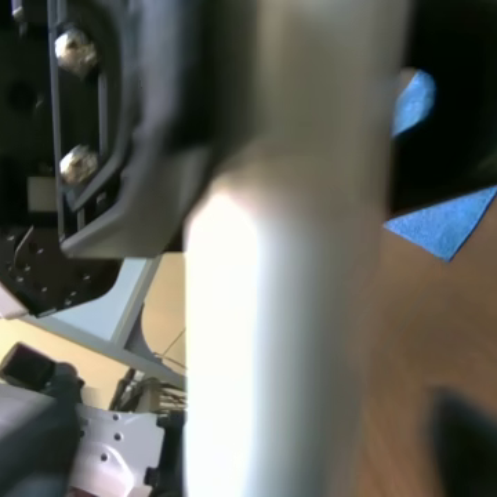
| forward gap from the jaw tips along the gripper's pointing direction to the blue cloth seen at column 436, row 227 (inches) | 13.8 |
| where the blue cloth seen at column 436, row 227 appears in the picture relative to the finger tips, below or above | above |
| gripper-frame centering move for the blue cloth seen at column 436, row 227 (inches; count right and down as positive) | (7.1, 4.9) |
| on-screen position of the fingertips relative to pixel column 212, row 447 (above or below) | above |
